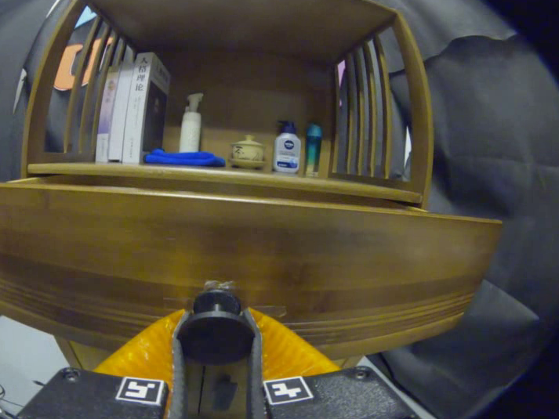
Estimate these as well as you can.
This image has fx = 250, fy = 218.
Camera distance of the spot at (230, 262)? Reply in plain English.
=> The z-distance from the camera to the spot at (230, 262) is 134 millimetres.
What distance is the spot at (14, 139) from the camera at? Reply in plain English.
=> Looking through the camera, the spot at (14, 139) is about 591 millimetres away.
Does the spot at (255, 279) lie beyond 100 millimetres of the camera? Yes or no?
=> Yes.
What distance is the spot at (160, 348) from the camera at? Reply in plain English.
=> The camera sees the spot at (160, 348) at a depth of 83 millimetres.
